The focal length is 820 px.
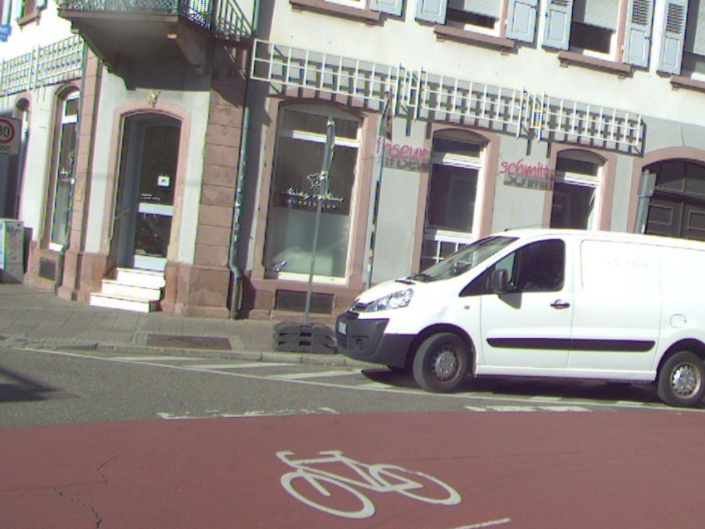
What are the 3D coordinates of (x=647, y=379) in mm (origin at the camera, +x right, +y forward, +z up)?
(3408, 9106, -1295)

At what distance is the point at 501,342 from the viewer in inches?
344

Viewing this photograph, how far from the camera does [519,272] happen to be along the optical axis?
10553mm

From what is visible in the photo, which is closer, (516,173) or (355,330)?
(355,330)

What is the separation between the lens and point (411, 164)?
45.7 ft

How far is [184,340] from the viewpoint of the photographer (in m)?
11.2

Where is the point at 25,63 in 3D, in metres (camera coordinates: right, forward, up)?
(-6.33, 17.39, 3.81)

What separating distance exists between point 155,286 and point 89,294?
1.08m

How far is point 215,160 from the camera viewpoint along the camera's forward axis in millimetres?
13198

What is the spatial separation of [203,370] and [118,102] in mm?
6232

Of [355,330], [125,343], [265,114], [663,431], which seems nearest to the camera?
[663,431]

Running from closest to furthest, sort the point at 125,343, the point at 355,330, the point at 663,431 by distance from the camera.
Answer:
the point at 663,431 < the point at 355,330 < the point at 125,343

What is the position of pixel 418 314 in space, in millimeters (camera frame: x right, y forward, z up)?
(707, 8660, -509)

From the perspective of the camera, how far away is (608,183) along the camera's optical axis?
14690 millimetres

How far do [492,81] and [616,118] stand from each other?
251 cm

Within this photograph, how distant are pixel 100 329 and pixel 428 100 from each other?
6231 millimetres

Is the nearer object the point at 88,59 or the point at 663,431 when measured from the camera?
the point at 663,431

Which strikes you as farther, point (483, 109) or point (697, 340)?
point (483, 109)

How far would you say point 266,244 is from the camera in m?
13.5

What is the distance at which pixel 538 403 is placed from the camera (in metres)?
8.77

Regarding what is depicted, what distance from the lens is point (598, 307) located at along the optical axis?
8.97 meters

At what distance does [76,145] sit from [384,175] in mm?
5045

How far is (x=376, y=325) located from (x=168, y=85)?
6620 mm
